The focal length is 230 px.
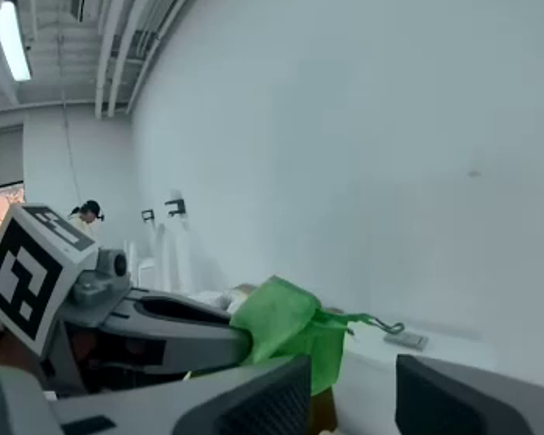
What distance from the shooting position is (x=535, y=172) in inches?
10.19

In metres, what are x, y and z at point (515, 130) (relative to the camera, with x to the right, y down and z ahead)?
(0.443, -0.188, 0.282)

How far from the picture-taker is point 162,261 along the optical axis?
143.2 centimetres

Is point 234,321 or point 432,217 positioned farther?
point 432,217

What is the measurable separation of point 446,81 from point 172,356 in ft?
2.05

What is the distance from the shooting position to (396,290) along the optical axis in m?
0.54

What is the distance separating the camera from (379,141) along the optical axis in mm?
532

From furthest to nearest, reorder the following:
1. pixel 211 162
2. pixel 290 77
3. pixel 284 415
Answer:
pixel 211 162
pixel 290 77
pixel 284 415

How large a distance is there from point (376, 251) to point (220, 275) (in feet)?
3.45

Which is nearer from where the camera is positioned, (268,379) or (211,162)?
(268,379)

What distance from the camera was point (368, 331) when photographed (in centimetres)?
45.1

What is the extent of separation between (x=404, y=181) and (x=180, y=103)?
1.64m

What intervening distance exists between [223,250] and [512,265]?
126.6cm

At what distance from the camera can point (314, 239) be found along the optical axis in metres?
0.76

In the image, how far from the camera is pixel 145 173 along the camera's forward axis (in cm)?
271.8

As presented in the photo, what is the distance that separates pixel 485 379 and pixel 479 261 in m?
0.48

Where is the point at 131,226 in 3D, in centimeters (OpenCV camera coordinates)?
(-196.2, 10.1, 328.9)

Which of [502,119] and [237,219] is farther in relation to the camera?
[237,219]

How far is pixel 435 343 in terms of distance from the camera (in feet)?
1.32

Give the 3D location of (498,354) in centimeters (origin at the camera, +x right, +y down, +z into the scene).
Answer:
(51.3, 33.2, 32.9)

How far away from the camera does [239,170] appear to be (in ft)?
3.52

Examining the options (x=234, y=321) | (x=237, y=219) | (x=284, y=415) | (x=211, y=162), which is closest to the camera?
(x=284, y=415)

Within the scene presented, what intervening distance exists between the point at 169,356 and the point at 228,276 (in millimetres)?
1236
